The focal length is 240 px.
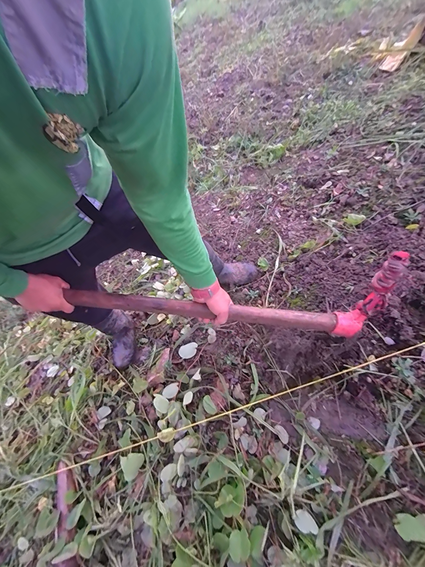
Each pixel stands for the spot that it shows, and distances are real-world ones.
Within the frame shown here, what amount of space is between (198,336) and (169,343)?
13.1cm

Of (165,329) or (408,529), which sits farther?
(165,329)

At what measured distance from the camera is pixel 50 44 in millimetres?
158

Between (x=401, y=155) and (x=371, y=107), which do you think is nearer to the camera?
(x=401, y=155)

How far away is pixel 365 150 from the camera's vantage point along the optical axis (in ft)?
4.400

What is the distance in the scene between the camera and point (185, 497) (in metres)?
0.667

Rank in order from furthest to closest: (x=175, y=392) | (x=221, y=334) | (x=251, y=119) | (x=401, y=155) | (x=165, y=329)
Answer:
(x=251, y=119)
(x=401, y=155)
(x=165, y=329)
(x=221, y=334)
(x=175, y=392)

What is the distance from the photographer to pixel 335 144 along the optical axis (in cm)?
155.9

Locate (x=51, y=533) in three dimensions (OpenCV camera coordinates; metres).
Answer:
(-0.496, 0.768, 0.729)

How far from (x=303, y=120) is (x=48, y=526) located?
2.726 meters

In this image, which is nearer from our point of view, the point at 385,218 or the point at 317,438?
the point at 317,438

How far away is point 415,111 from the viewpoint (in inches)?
54.74

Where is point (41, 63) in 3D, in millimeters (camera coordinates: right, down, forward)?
(-119, -153, 165)

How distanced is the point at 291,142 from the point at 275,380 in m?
1.855

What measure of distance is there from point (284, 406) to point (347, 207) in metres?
0.949

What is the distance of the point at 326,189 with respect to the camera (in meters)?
1.258

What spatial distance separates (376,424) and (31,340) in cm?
176.2

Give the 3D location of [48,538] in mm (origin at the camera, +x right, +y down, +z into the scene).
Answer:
(-504, 781, 727)

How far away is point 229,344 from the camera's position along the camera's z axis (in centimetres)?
93.4

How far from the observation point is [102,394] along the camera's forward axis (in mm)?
1005

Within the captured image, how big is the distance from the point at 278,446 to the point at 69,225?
788 millimetres

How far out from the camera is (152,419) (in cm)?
82.5

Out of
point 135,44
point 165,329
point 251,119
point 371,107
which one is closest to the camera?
point 135,44
